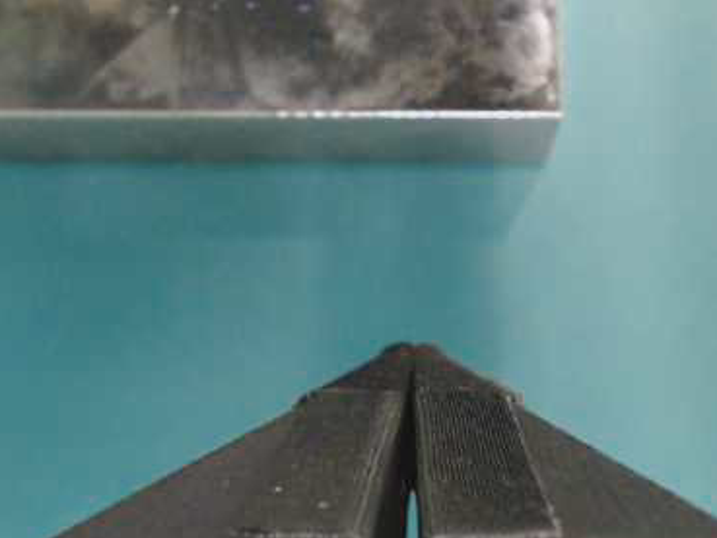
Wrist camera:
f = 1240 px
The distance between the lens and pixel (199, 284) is 25 cm.
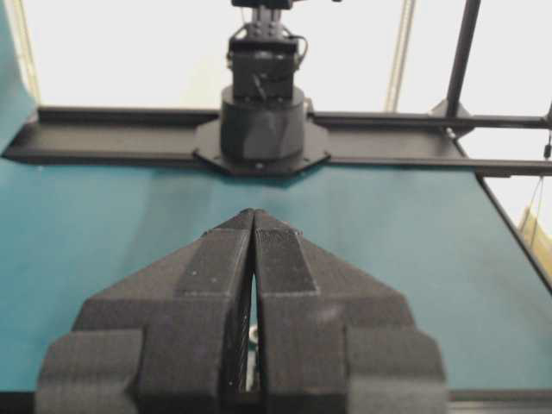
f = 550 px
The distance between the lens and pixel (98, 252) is 61 cm.
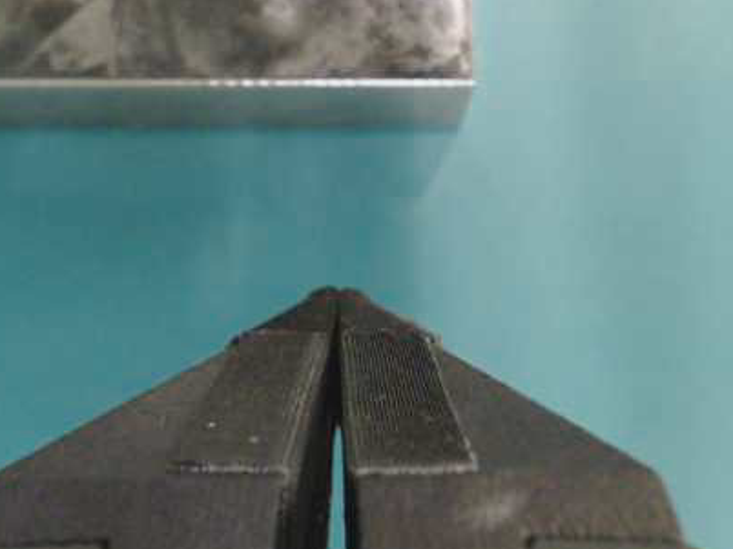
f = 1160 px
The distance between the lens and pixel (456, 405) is 10 cm.
